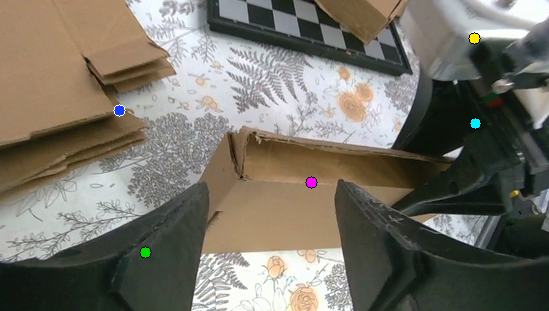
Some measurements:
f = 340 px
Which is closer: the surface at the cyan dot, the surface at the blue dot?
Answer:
the surface at the cyan dot
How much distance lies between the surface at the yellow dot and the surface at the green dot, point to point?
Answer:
12.5cm
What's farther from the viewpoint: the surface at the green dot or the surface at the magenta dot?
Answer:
the surface at the magenta dot
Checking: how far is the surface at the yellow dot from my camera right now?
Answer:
11.5cm
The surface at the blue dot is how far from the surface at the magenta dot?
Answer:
16.8cm
